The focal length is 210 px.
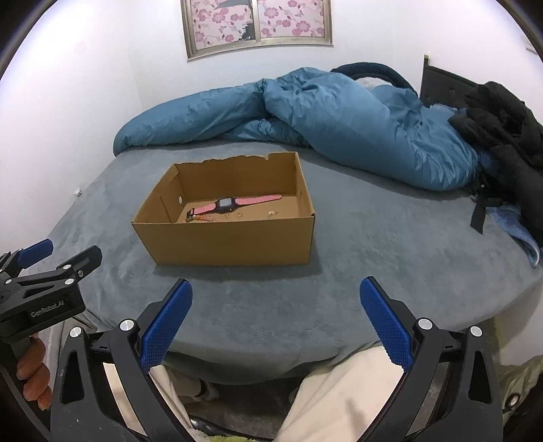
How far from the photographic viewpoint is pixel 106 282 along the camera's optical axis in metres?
0.312

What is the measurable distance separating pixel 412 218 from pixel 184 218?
552 millimetres

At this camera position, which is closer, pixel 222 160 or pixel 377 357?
pixel 377 357

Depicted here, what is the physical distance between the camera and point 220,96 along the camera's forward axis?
695 millimetres

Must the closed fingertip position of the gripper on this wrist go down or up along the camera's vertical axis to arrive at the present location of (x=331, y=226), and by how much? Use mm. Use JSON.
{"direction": "up", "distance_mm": 29}

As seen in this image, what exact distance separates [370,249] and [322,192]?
0.662ft

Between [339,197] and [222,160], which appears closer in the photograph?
[222,160]

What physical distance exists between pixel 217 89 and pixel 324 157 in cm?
71.7

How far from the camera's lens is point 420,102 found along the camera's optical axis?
27.86 inches

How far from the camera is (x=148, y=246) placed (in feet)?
1.059

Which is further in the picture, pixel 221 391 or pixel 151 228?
pixel 221 391

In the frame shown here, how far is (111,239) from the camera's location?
40.5 centimetres

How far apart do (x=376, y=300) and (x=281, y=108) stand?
2.155 ft

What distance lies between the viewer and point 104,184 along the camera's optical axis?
2.044 feet

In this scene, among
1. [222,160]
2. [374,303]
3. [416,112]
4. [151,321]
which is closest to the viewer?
[151,321]

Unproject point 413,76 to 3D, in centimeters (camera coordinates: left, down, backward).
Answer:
(-114.0, -123.3, -113.7)

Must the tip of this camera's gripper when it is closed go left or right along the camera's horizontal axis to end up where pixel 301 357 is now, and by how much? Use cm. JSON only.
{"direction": "right", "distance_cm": 3.3}

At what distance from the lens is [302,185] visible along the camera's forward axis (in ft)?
1.201

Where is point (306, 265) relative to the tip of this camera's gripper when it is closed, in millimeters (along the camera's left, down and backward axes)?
(-49, 36, -229)

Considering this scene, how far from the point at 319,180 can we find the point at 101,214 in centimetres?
67.9

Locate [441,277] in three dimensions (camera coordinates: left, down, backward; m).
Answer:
(-0.321, 0.107, -0.307)

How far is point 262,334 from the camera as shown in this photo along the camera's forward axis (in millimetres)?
268

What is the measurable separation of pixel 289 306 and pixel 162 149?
0.879 metres

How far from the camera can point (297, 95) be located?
22.40 inches

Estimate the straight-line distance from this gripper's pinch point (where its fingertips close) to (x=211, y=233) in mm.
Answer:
197

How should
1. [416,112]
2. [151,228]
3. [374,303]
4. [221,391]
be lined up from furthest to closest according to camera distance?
[416,112], [221,391], [151,228], [374,303]

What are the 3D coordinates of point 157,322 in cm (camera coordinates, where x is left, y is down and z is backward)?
(5.2, 4.2, -7.2)
